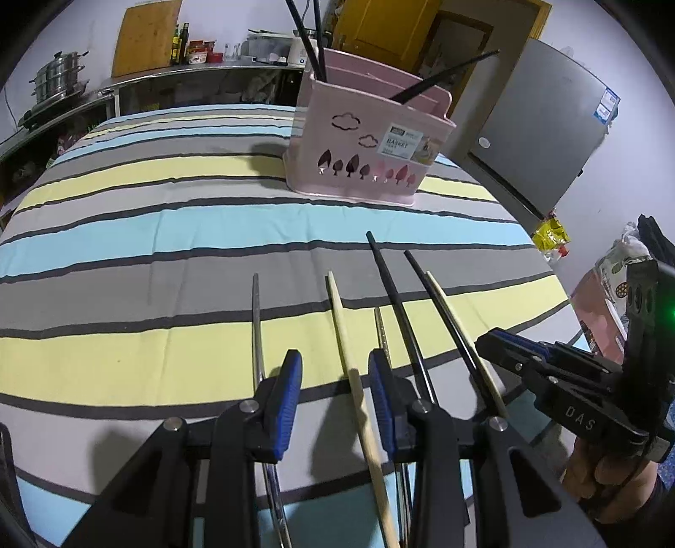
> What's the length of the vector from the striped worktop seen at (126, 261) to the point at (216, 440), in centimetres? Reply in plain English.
distance from the striped worktop seen at (126, 261) to the point at (216, 440) is roughly 14.7 centimetres
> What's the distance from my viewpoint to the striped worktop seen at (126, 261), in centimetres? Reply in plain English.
The striped worktop seen at (126, 261) lies at roughly 13.6 centimetres from the camera.
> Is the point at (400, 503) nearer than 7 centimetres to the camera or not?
no
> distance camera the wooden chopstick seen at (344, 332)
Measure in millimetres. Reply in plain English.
The z-distance from the camera to the wooden chopstick seen at (344, 332) is 154 millimetres.
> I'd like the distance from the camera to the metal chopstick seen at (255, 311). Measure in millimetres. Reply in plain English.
In this image, the depth of the metal chopstick seen at (255, 311) is roughly 147 millimetres.
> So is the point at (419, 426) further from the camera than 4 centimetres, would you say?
yes
